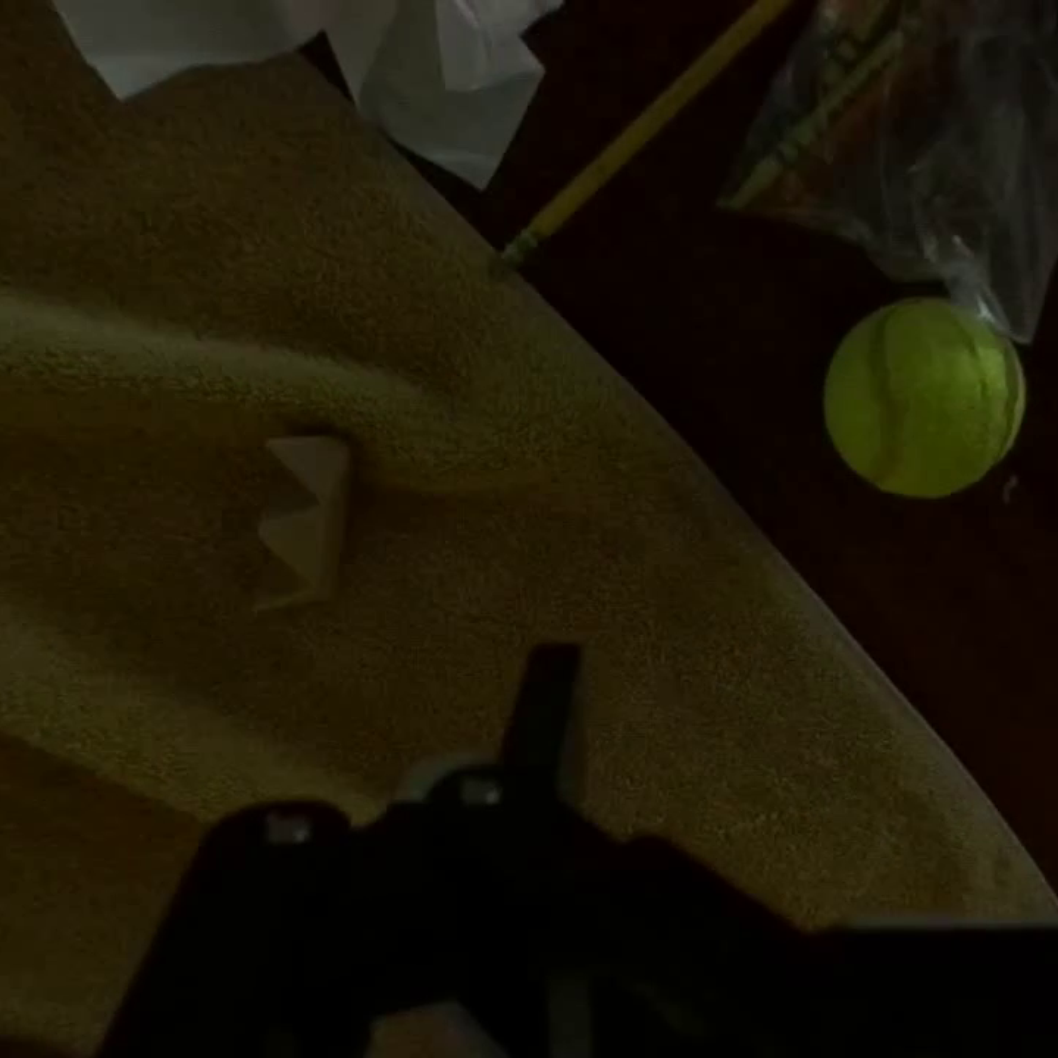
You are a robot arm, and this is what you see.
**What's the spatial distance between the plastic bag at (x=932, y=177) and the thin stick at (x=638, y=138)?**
0.091 metres

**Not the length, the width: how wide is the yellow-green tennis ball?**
0.062 metres

